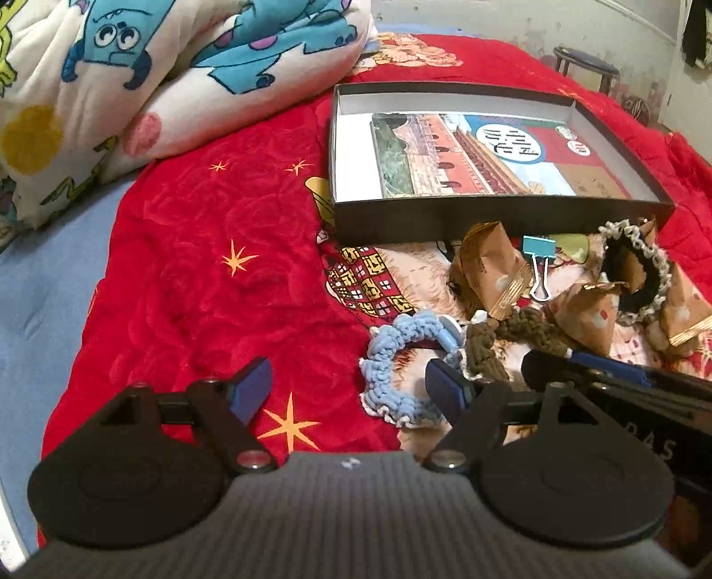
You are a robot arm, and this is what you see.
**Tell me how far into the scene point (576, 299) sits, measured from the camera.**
Approximately 6.3 in.

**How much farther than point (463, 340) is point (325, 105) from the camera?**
Approximately 8.4 in.

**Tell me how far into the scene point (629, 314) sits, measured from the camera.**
Approximately 6.6 in.

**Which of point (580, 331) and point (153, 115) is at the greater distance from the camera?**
Point (153, 115).

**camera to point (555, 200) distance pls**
Approximately 7.8 in.

